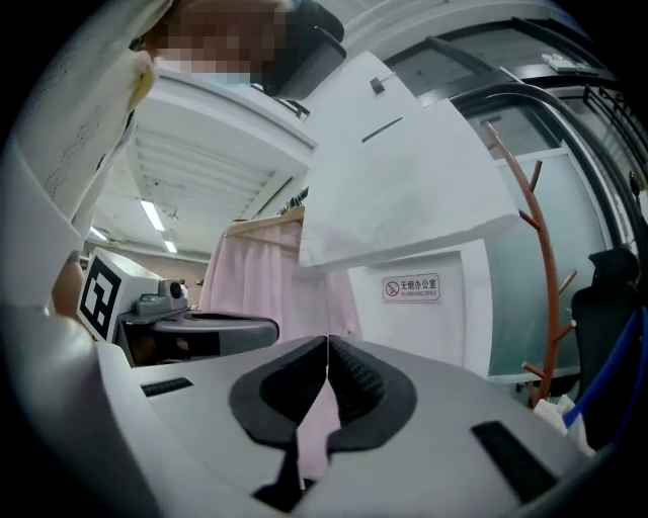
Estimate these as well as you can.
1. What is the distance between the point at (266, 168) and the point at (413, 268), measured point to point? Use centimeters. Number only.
192.2
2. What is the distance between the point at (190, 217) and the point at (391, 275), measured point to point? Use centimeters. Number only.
369.4
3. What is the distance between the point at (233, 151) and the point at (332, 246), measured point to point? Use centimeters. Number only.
151.1
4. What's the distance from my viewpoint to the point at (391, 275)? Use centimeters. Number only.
65.9
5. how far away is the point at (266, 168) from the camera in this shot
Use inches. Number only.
64.0
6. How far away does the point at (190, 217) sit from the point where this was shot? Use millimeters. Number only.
2420
